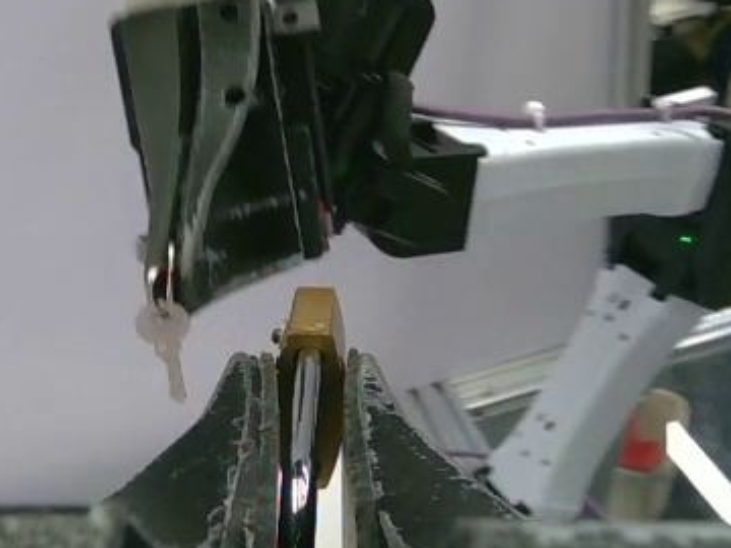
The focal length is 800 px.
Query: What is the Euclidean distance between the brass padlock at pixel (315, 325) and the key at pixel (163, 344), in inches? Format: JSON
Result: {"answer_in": 4.1}
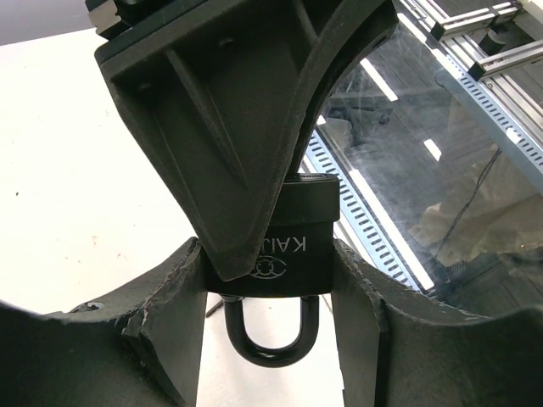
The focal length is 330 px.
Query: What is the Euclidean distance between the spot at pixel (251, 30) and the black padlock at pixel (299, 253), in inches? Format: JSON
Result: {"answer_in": 3.1}
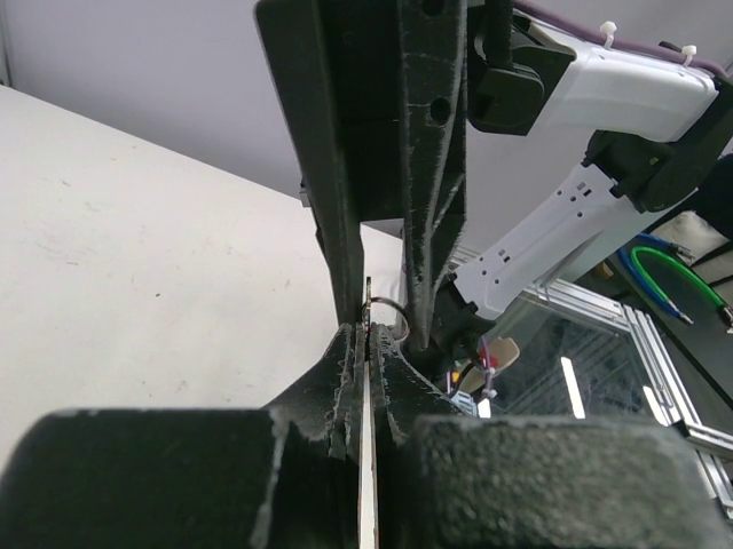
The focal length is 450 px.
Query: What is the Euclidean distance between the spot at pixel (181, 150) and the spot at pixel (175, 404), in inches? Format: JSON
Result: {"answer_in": 20.0}
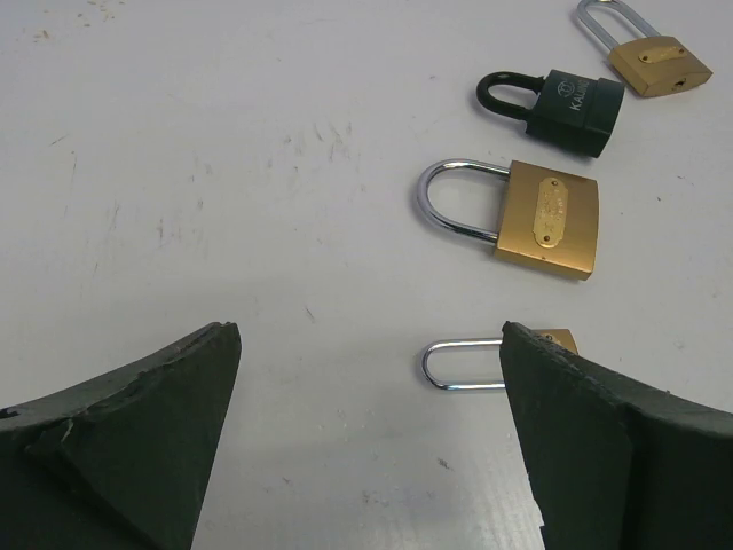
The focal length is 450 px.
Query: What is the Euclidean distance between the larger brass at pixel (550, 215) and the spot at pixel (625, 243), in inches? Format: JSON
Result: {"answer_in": 2.1}
